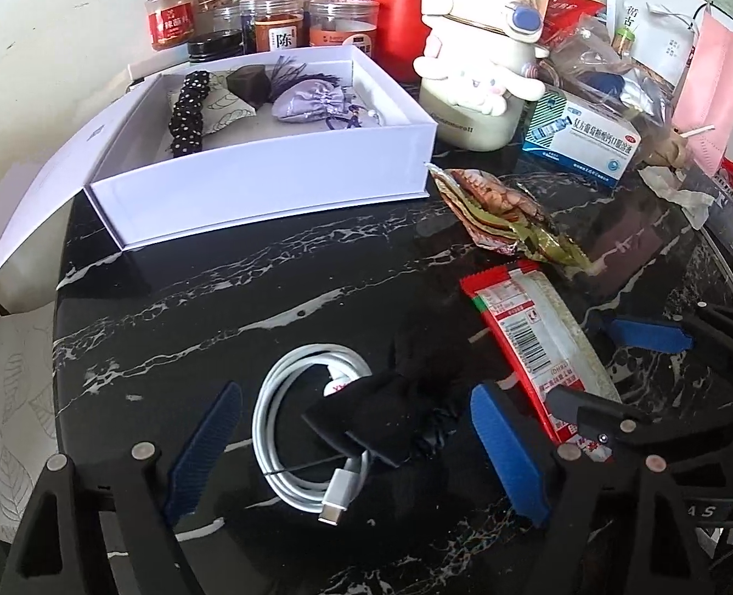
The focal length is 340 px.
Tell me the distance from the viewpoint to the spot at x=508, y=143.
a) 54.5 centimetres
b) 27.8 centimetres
b)
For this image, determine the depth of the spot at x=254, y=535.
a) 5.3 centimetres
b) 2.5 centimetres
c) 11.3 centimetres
c)
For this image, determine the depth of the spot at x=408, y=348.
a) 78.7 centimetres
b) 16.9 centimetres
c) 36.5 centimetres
b)
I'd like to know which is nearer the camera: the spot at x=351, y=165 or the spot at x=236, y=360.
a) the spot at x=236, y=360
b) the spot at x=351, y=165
a)
